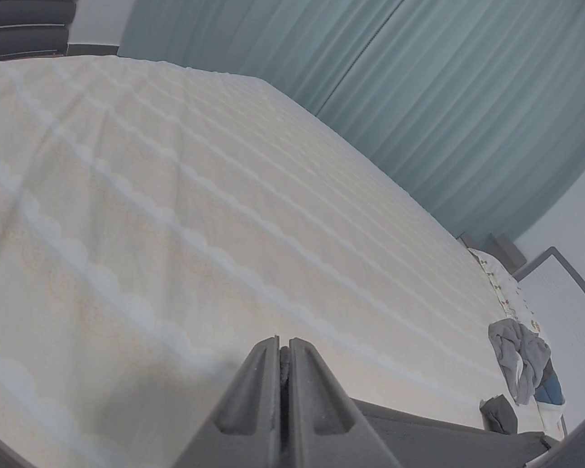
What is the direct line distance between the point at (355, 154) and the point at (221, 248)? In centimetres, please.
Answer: 87.9 cm
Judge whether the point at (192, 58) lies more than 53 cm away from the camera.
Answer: yes
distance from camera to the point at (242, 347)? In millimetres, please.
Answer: 155 mm
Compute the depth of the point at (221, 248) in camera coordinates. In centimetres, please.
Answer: 20.2 cm
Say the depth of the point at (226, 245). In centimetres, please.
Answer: 20.7 cm
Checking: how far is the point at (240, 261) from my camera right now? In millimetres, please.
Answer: 206 mm
